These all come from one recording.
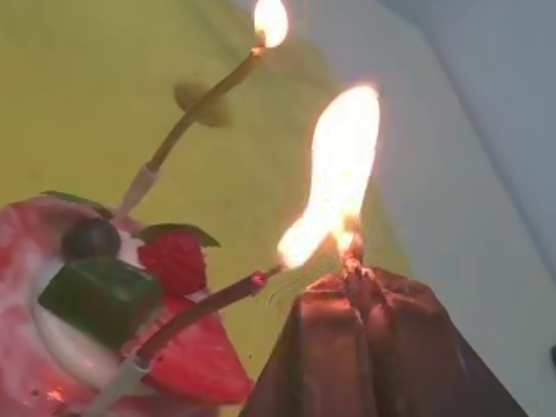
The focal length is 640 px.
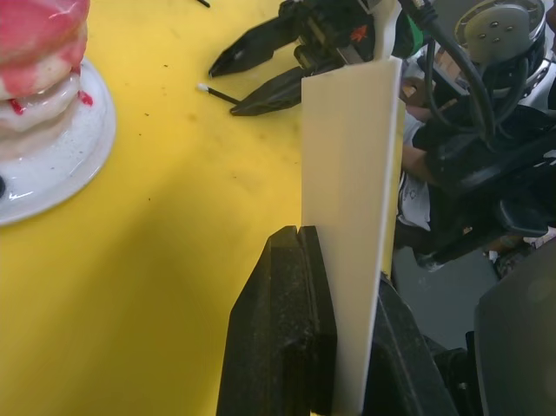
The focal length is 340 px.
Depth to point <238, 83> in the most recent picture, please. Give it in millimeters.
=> 247 millimetres
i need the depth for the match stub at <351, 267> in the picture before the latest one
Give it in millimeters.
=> 97 millimetres
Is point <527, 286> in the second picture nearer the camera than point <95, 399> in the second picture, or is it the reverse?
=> point <95, 399> in the second picture
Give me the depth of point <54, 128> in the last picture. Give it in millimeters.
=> 132 millimetres
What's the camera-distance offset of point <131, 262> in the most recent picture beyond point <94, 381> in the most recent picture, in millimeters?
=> 27 millimetres
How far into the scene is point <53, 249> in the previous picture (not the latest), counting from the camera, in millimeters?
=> 166 millimetres
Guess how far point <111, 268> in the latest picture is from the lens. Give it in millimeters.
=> 133 millimetres
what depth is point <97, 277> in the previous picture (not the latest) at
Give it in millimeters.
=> 155 millimetres
